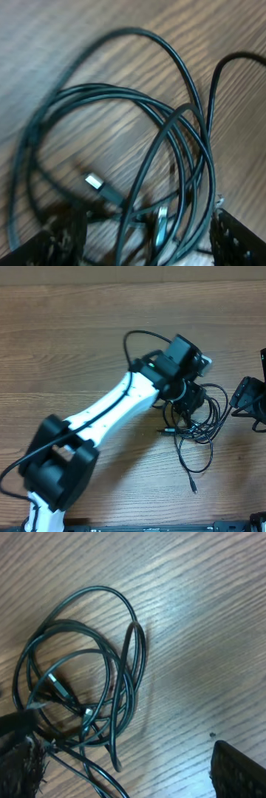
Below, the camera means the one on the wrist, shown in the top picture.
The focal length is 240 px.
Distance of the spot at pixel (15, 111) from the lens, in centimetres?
It's 16.7 cm away.
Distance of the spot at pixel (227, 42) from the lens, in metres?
Maybe 0.216 m.
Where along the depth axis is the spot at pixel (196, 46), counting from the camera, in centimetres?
Maybe 20.6 cm.
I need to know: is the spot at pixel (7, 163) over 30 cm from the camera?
No.
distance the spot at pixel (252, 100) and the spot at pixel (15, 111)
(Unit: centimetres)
Roughly 20.4 cm.
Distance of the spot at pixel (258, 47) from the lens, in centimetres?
22.6 cm.
